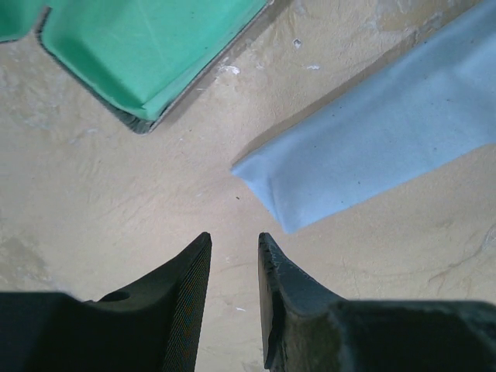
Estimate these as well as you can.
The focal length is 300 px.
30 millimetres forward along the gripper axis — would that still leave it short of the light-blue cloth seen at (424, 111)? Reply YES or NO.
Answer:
YES
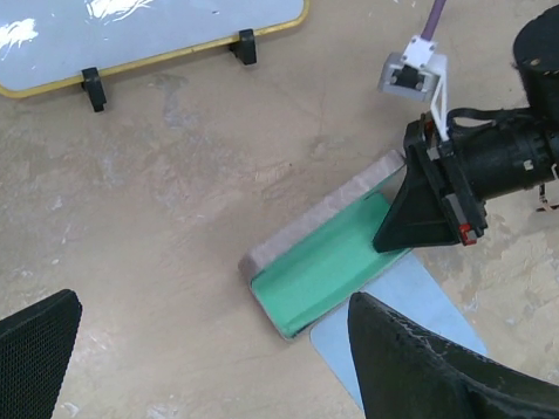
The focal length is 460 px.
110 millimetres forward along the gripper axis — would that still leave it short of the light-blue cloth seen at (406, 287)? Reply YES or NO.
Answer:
YES
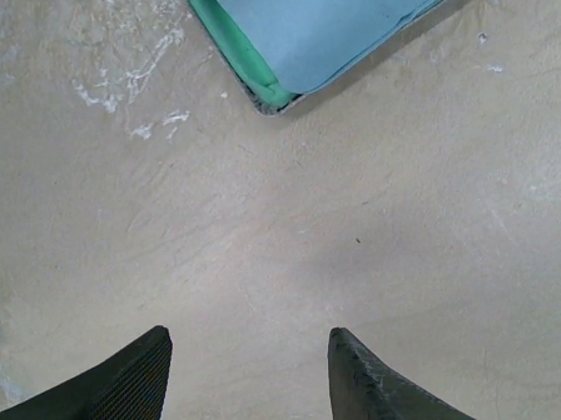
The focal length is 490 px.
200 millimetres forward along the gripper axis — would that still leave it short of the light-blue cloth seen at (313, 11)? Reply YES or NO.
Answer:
NO
